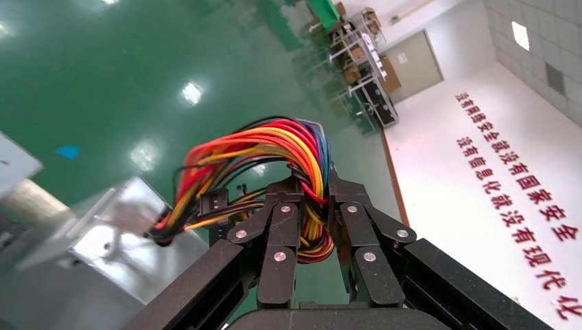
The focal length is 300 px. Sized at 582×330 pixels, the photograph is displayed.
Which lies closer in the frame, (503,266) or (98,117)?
(98,117)

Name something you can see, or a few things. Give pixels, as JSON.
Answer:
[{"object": "power supply", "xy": [117, 233]}, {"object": "wires", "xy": [274, 148]}]

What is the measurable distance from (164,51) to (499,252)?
4.77m

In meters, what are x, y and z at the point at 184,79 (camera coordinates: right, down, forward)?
(-0.685, -0.558, 1.880)

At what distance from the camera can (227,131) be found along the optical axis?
2.08m

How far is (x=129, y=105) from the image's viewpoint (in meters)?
1.44

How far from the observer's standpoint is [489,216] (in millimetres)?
4539

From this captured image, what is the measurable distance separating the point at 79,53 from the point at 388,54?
6.25 meters

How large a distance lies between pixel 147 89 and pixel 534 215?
5098 mm

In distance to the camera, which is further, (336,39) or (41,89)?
(336,39)

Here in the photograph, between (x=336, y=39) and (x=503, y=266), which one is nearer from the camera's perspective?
(x=503, y=266)

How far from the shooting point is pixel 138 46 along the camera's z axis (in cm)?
163.6

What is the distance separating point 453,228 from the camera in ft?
15.46

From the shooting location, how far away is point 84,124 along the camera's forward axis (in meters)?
1.21

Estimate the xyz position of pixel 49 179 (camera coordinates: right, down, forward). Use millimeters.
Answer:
(-846, 41, 1027)

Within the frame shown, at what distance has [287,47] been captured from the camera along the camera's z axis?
4.08 meters

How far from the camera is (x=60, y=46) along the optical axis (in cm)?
123.7

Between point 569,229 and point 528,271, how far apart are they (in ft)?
2.58
